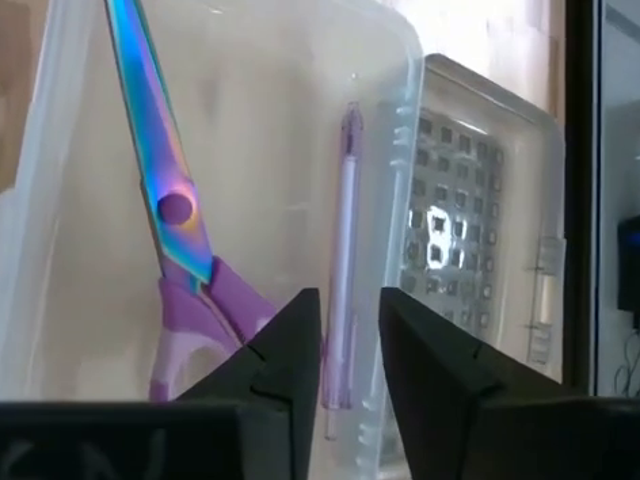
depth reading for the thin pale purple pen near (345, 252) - 0.193 metres
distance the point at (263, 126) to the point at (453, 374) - 0.148 metres
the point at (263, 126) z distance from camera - 0.189 metres
